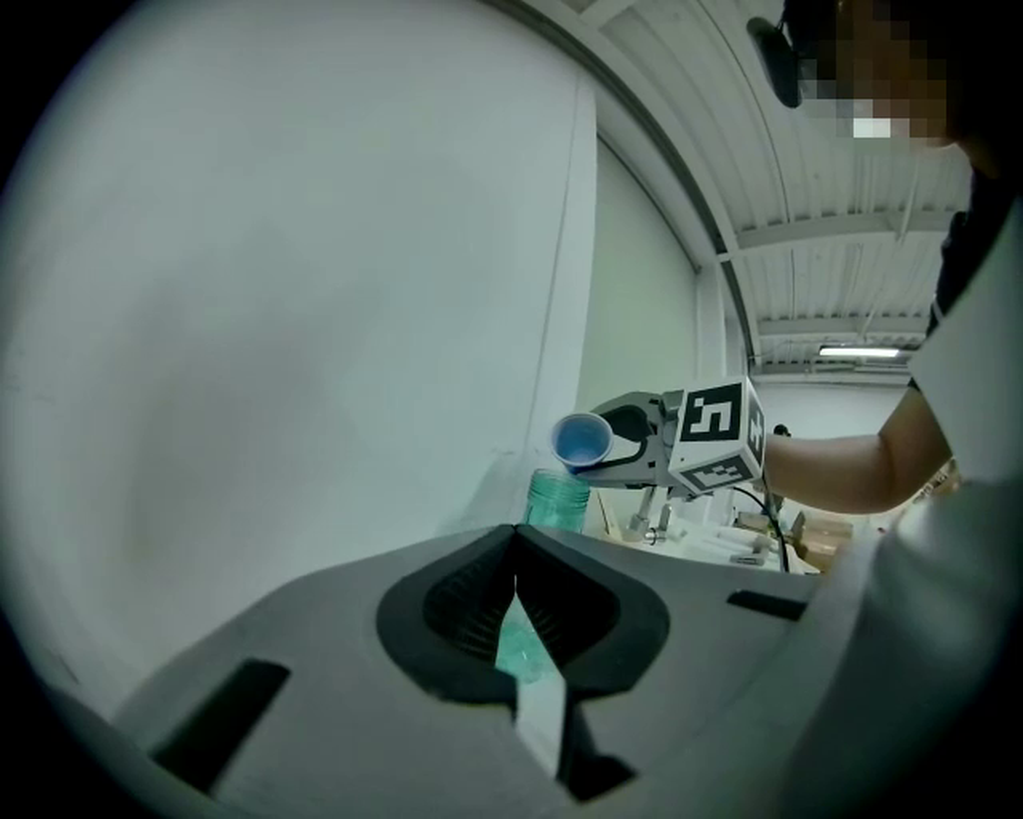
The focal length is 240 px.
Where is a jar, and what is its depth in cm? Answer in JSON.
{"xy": [558, 499], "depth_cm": 22.6}
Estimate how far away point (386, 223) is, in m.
0.225
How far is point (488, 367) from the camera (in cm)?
31.5
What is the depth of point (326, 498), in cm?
20.8
